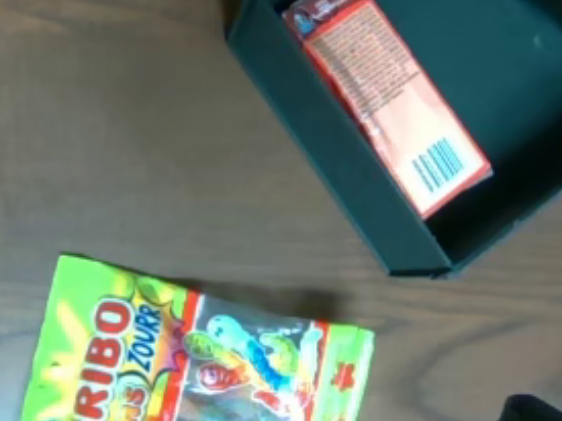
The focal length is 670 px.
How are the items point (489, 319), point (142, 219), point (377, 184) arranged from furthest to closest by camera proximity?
point (489, 319) → point (142, 219) → point (377, 184)

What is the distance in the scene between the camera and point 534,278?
0.453 meters

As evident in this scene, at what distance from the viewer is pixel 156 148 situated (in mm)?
403

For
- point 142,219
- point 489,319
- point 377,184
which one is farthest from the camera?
point 489,319

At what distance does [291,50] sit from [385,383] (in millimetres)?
211

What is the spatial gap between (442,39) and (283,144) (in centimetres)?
12.9

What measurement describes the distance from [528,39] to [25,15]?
12.99 inches

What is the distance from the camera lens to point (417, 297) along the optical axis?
1.422 ft

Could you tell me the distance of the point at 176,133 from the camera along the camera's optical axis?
40.7 cm

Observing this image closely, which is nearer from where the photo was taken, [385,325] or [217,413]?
[217,413]

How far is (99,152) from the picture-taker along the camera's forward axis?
0.395 meters

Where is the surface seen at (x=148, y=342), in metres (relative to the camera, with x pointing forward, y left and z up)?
(0.375, 0.077, -0.075)

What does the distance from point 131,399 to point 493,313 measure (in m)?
0.233

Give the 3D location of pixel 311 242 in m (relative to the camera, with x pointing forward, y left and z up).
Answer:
(0.421, -0.017, -0.019)

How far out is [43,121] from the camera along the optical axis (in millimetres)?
389

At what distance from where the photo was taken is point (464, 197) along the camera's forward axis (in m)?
0.439

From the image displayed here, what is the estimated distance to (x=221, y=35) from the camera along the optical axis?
0.420 m

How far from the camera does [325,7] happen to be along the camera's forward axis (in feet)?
1.277

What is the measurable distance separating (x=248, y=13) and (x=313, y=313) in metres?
0.183

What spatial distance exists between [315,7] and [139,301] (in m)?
0.199

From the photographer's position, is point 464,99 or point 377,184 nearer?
point 377,184

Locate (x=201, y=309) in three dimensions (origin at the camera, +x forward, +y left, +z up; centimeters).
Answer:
(38.6, 4.7, -5.7)

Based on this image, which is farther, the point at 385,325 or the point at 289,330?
the point at 385,325
